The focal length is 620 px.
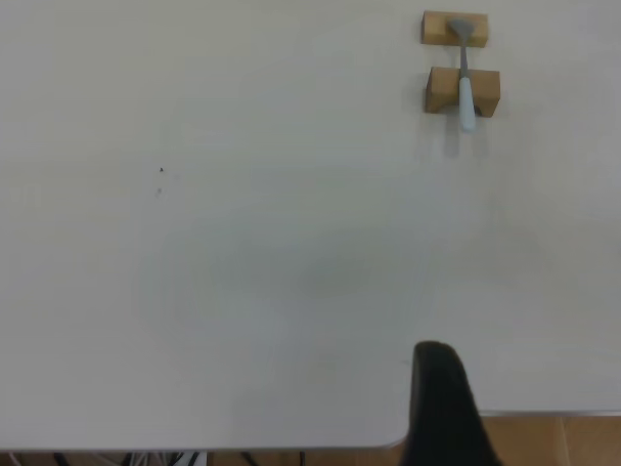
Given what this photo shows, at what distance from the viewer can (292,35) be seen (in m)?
0.62

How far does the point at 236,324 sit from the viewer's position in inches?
18.98

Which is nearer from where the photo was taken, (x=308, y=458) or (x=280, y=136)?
(x=280, y=136)

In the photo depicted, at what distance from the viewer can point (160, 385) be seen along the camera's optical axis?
461 millimetres

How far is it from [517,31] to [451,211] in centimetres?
22.0

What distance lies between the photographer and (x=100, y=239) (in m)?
0.52

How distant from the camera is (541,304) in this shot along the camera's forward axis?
19.25 inches

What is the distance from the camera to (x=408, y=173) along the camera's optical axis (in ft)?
1.79

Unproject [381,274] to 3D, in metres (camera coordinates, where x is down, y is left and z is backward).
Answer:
(0.034, -0.057, -0.501)

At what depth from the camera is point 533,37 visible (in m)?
0.62

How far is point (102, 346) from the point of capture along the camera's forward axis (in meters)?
0.47

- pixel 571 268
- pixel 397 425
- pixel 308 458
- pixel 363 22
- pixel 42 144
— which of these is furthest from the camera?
pixel 308 458

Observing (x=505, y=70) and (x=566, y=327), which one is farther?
(x=505, y=70)

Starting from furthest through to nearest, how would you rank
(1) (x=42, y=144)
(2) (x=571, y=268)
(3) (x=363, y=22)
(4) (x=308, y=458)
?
(4) (x=308, y=458)
(3) (x=363, y=22)
(1) (x=42, y=144)
(2) (x=571, y=268)

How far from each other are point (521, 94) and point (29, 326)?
46.5 centimetres

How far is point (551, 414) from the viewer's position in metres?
0.45

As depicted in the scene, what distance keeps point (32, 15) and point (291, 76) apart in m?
0.26

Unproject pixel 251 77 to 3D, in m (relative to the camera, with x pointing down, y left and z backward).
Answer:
(-0.146, 0.056, -0.594)

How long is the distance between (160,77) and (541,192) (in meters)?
0.36

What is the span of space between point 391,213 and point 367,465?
86.2 centimetres

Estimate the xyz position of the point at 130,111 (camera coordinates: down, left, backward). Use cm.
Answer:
(-11.0, 16.2, -57.5)

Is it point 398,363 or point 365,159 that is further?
point 365,159

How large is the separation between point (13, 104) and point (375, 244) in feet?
1.15
